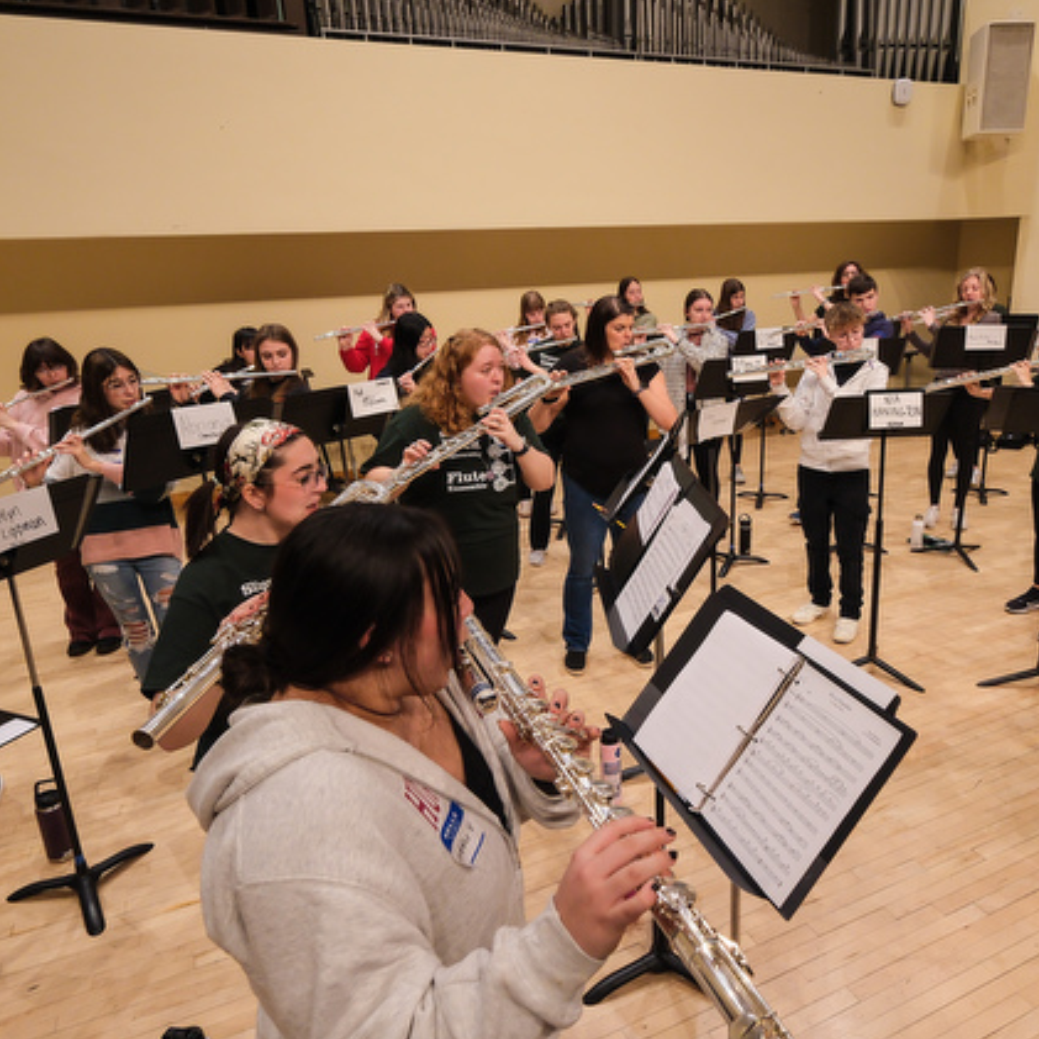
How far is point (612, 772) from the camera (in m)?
2.59
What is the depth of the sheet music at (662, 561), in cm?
208.2
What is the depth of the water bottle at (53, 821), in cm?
291.1
